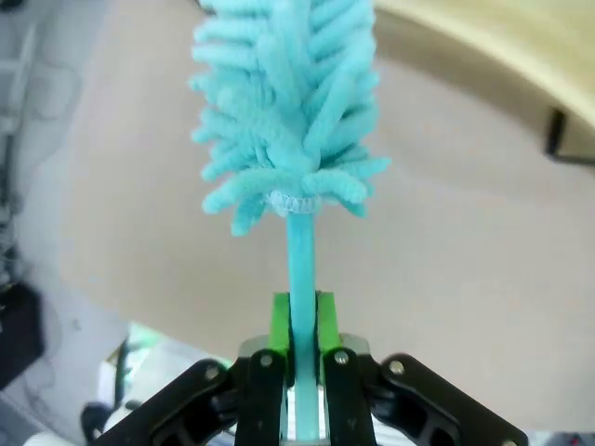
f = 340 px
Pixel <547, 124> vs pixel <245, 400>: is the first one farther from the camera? Yes.
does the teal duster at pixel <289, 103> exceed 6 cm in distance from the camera Yes.
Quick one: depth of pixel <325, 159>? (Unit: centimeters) 12
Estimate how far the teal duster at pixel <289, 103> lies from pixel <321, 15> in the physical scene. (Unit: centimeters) 4
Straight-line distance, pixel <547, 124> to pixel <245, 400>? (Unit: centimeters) 43
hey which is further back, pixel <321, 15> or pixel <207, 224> pixel <207, 224>
